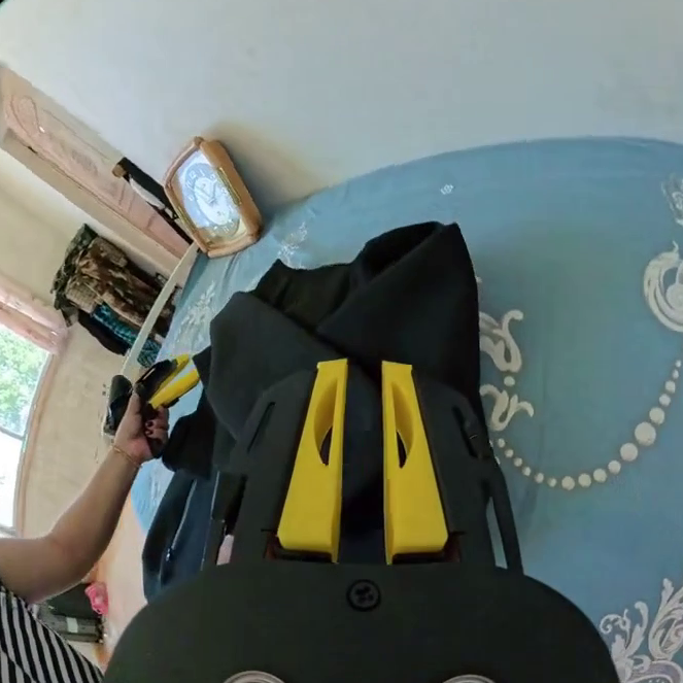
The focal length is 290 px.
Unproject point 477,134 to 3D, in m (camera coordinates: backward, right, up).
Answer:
(-0.367, 0.207, 0.339)

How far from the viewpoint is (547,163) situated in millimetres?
288

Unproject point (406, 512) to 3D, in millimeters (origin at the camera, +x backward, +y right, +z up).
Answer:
(-60, 15, -41)

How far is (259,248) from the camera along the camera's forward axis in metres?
0.689

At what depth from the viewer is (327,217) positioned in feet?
1.807

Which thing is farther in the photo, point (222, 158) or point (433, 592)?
point (222, 158)

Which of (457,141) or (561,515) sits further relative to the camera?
(457,141)

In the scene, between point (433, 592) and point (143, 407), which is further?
point (143, 407)

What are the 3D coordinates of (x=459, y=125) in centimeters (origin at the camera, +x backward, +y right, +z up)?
(-36.8, 17.9, 35.3)

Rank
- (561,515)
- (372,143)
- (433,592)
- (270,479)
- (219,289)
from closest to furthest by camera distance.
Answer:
1. (433,592)
2. (270,479)
3. (561,515)
4. (372,143)
5. (219,289)

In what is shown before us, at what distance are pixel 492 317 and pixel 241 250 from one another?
699 mm

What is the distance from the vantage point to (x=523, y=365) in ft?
0.712

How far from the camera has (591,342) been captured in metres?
0.186

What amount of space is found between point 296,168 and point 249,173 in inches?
5.92

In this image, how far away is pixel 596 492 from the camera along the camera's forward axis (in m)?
0.135

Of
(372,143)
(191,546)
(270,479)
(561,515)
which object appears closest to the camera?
(270,479)

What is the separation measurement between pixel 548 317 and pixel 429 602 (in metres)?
0.262

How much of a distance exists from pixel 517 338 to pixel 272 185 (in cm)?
69.7

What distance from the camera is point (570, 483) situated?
15.1cm

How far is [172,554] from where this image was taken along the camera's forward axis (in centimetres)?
35.5

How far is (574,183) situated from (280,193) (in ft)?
2.145

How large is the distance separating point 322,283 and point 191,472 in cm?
35.1

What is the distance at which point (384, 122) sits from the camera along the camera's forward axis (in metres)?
0.424
